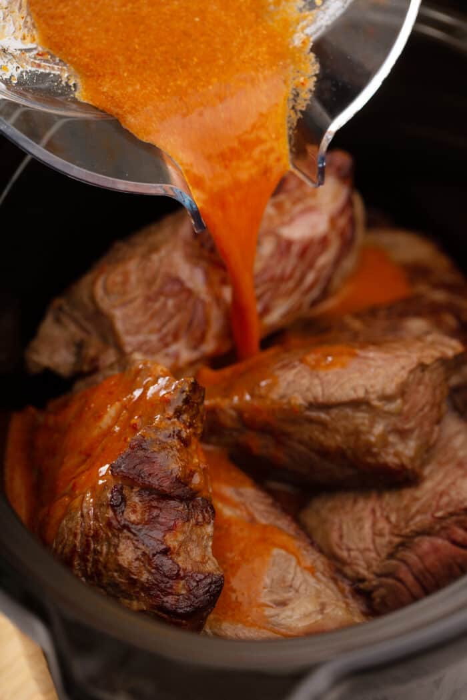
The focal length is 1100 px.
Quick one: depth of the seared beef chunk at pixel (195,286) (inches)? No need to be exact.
16
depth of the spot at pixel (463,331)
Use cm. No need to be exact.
42
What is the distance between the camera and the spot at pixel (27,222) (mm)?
397
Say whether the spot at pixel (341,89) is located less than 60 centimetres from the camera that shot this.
yes
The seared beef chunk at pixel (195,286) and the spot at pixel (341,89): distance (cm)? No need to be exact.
9
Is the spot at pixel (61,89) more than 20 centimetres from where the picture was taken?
yes
